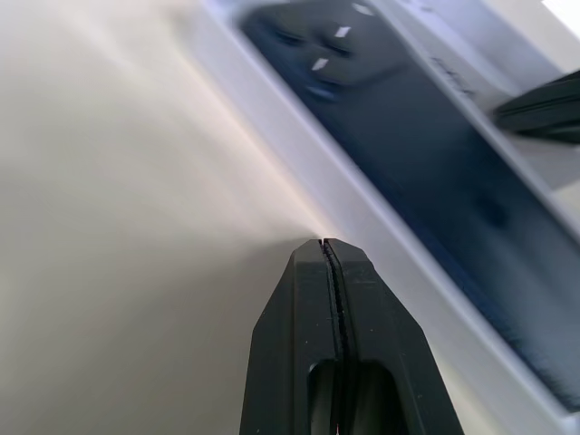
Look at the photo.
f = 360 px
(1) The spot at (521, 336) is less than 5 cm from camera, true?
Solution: No.
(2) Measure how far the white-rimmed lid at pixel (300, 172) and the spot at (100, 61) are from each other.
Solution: Approximately 7.1 cm.
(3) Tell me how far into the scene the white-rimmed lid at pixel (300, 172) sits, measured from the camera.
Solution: Approximately 10.8 cm.
